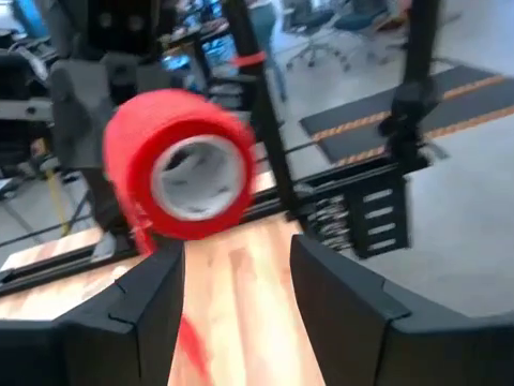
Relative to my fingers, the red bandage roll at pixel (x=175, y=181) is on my left.
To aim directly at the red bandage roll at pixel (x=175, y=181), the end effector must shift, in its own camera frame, up.
